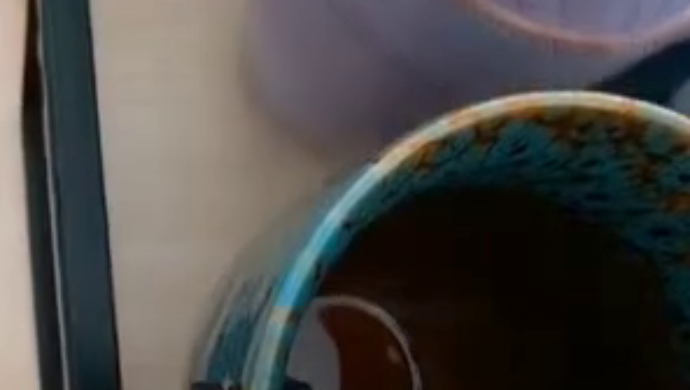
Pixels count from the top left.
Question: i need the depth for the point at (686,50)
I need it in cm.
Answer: 20.0 cm.

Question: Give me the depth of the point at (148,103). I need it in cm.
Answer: 22.1 cm.

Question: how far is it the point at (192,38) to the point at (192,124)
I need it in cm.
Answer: 2.8 cm.

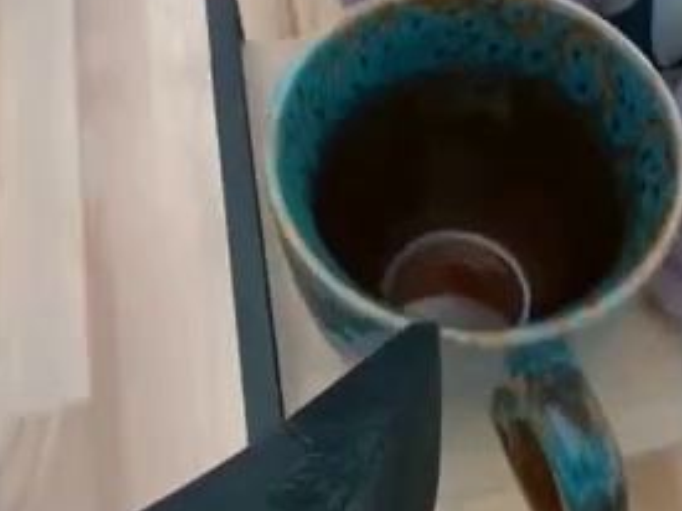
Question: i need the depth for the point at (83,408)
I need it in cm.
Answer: 43.5 cm.

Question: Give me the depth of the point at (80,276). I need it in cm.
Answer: 46.9 cm.

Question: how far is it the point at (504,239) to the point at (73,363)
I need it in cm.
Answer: 27.2 cm.

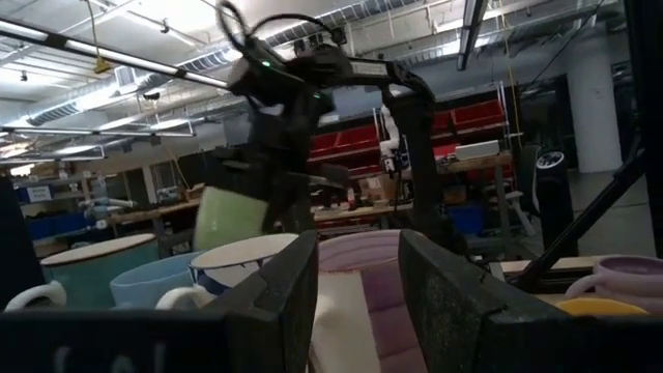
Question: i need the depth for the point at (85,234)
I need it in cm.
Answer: 294.5 cm.

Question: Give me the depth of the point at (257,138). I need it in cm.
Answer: 40.4 cm.

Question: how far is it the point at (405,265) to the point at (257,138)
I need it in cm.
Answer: 33.6 cm.

